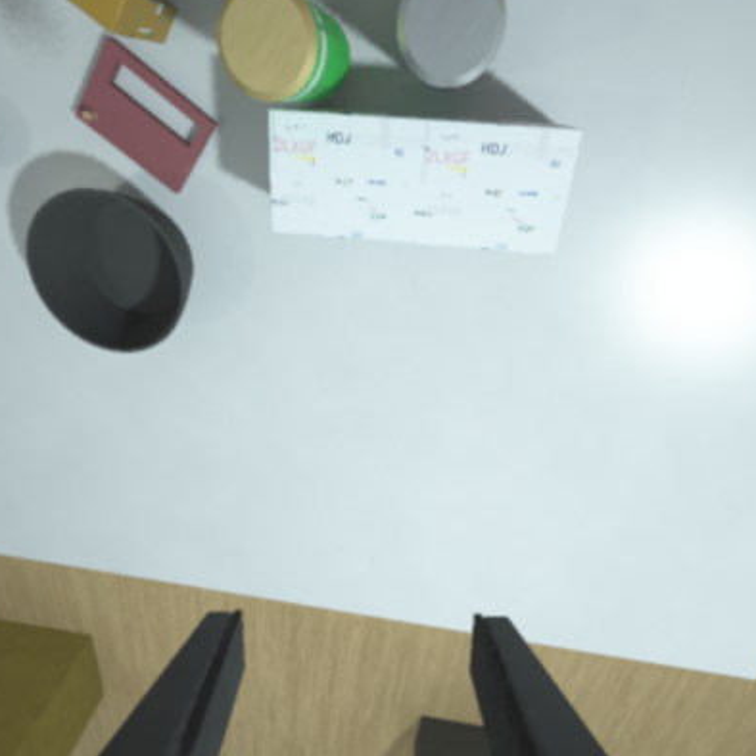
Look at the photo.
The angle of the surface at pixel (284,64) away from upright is 90 degrees.
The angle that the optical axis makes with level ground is 65 degrees.
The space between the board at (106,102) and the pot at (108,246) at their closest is 1.8 cm.
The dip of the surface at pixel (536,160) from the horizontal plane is 0 degrees.
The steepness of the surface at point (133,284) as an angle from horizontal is 0 degrees.
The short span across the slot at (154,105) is 1.7 cm.
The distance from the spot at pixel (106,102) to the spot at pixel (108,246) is 10.8 cm.
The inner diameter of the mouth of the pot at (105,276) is 12.1 cm.
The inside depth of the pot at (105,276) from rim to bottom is 5.0 cm.
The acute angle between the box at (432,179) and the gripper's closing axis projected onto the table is 2 degrees.
